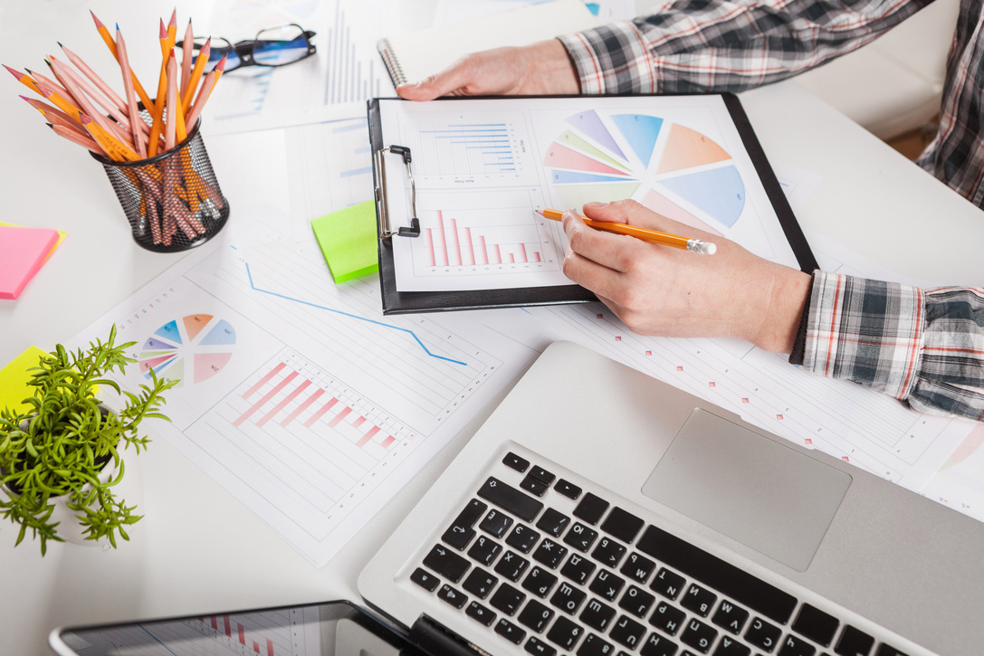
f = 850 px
camera range to the clipboard at (x=520, y=294) ... 602 millimetres
the keyboard key at (x=719, y=575) camera distance ... 490 millimetres
shallower of the metal mesh pencil cup and the eyeglasses ... The metal mesh pencil cup
camera range to the paper document at (x=562, y=172) ... 678 millimetres
shallower of the spot at (x=269, y=539) and the spot at (x=737, y=44) ... The spot at (x=269, y=539)
the pencil at (x=640, y=233) camera distance ... 595 millimetres
the spot at (x=171, y=268) range from camera ... 645 millimetres
estimated depth of the spot at (x=786, y=409) ... 581 millimetres
